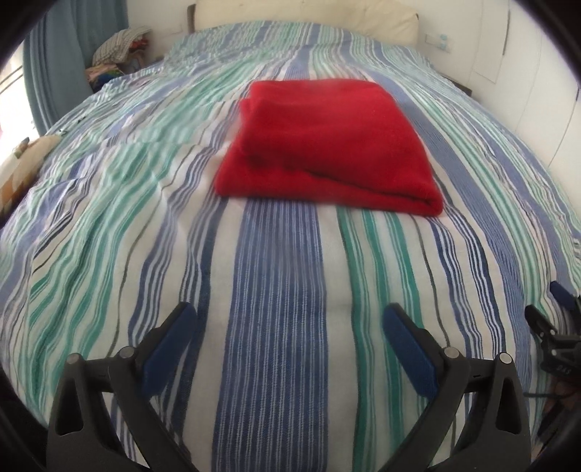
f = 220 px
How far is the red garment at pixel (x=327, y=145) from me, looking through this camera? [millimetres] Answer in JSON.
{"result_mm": 159}

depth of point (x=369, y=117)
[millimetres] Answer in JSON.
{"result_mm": 181}

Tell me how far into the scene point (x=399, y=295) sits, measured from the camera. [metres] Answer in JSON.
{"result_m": 0.114}

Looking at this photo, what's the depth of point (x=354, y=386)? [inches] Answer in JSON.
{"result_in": 3.4}

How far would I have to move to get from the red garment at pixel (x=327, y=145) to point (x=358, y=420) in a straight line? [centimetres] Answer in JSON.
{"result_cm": 17.7}

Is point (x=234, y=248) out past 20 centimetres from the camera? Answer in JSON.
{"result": false}

